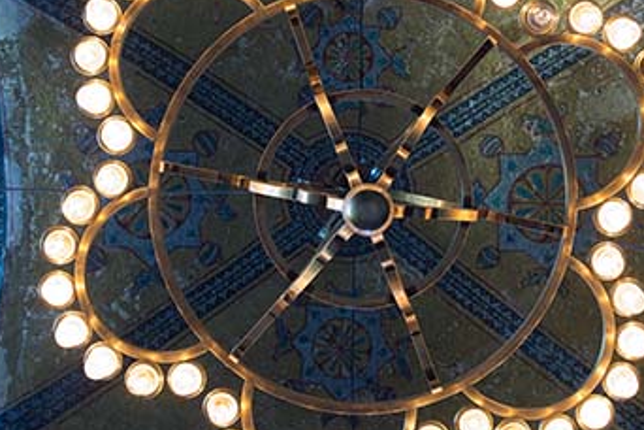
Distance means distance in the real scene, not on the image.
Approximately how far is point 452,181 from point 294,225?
1.43m

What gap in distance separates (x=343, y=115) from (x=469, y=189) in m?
3.50

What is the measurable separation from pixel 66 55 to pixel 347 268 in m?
2.93

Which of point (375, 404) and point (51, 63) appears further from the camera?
point (51, 63)

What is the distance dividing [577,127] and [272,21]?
270 centimetres

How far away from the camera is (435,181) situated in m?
7.16

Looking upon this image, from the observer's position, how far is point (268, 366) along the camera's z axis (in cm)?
730

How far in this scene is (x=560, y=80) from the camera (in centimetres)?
662

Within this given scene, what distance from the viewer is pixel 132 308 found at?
7035 mm

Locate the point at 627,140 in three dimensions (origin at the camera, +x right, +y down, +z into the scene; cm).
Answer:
(251, -61, 665)

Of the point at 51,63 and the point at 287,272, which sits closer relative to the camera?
the point at 287,272

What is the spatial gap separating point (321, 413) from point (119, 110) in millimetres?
4055

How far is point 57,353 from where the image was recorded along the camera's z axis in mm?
6751

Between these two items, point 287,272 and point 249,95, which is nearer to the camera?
point 287,272

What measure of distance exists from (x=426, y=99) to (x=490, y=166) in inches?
31.7

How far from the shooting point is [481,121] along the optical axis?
6898 mm

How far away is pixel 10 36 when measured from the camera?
624 cm

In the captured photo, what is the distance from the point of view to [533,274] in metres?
7.08

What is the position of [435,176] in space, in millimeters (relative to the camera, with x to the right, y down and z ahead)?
(992, -338, 7126)

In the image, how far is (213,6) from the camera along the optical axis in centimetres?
671

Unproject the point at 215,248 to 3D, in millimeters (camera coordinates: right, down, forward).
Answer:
(-910, 278, 7130)
